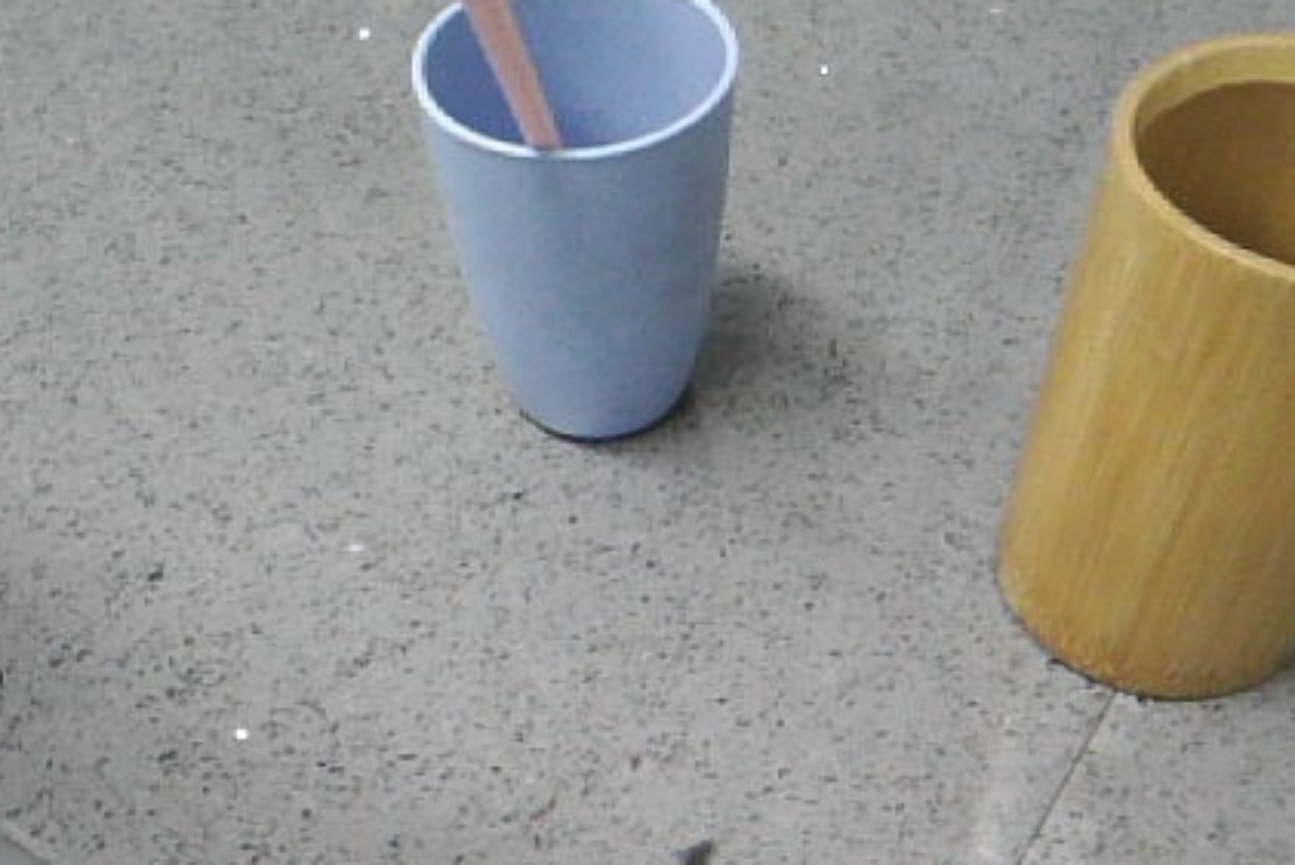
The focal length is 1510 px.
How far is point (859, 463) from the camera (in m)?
0.426
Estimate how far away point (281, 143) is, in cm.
52.3
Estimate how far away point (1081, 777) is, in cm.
36.3
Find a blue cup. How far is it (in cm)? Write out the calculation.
Position in the image: (589, 241)
Opposite edges: (444, 203), (721, 203)
Span in pixels = 721 − 444 = 277 px
Physical span ≈ 6.8 cm
Distance from the camera = focal length × physical span / span in pixels = 1510 × 6.8 / 277 = 37.1 cm
